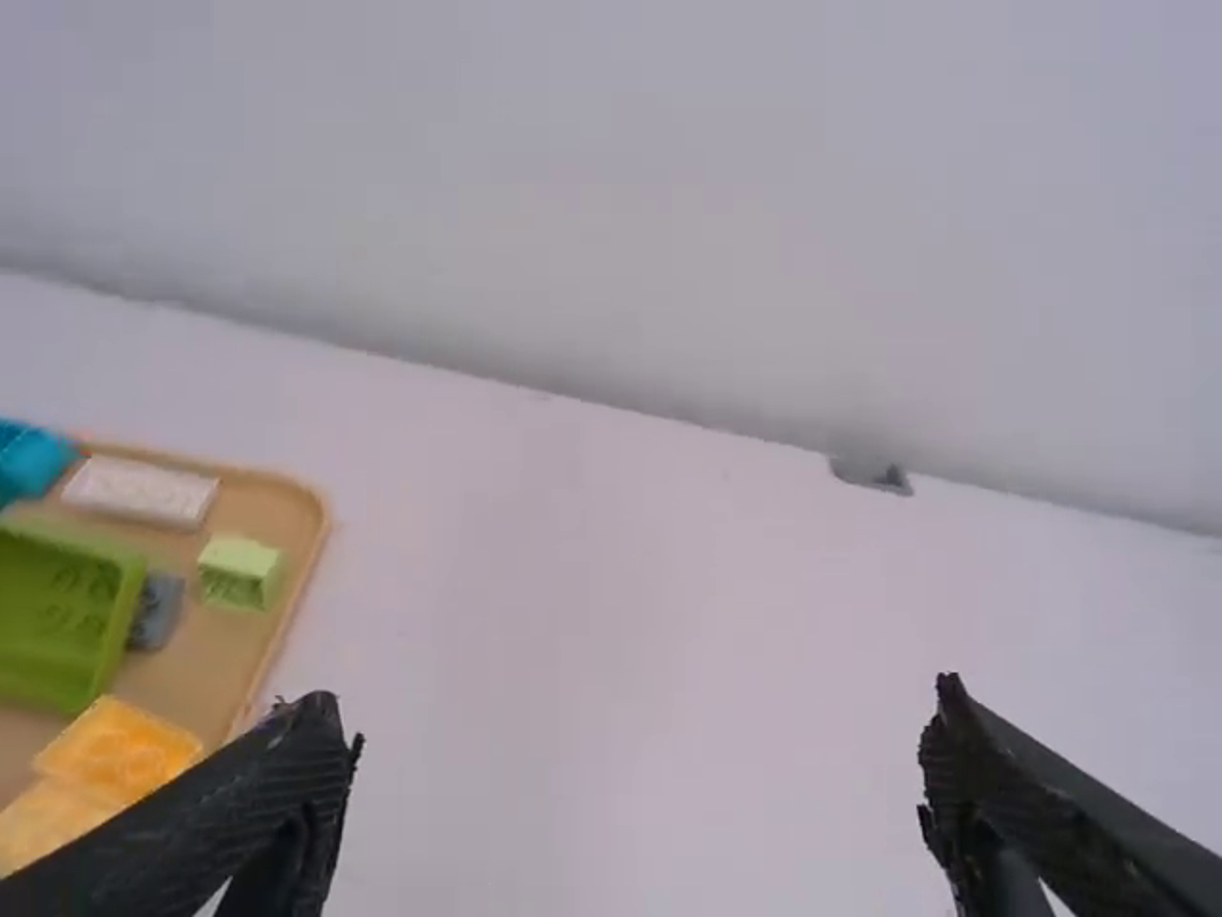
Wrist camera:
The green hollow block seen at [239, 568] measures 3.7 centimeters across.
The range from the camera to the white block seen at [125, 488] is 38.3 centimeters.
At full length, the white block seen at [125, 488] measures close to 6.9 centimeters.
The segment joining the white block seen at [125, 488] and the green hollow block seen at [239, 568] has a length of 9.8 centimeters.
